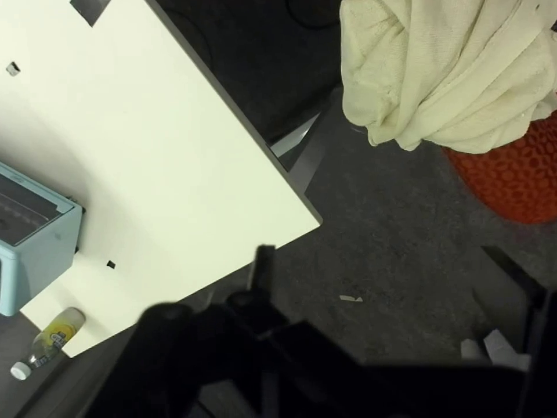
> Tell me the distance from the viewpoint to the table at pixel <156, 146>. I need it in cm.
79.6 cm
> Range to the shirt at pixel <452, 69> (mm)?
408 mm
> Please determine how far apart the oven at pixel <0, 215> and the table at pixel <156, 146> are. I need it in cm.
33.1 cm
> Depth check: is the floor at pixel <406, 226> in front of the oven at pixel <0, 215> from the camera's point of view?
no
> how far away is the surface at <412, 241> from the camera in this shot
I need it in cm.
163.5 cm
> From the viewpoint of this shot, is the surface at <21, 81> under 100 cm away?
yes
